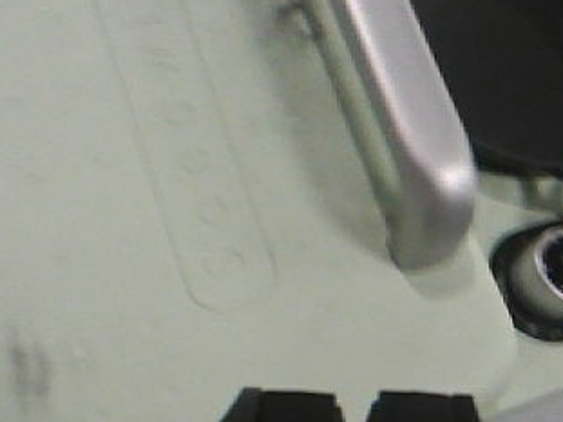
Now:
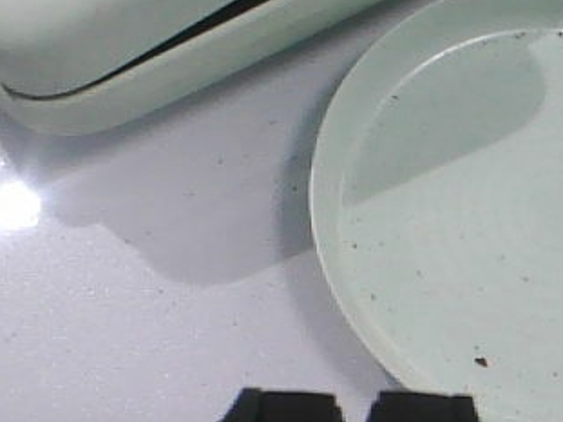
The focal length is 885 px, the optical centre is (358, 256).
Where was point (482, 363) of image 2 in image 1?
out of view
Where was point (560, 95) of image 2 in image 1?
out of view
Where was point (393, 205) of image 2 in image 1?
out of view
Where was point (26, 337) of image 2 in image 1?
out of view
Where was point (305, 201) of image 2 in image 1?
out of view
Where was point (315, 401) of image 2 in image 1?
on the gripper
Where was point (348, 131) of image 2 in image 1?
out of view
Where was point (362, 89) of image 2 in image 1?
out of view
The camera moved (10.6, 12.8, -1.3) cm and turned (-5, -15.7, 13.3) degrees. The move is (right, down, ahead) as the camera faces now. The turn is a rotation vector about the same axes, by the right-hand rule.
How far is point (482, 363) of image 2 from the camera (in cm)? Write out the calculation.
Match in image 1: out of view, so can't triangulate
Depth by eye: about 31.1 cm
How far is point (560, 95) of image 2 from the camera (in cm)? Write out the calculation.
Match in image 1: out of view, so can't triangulate
Depth by eye: about 34.7 cm
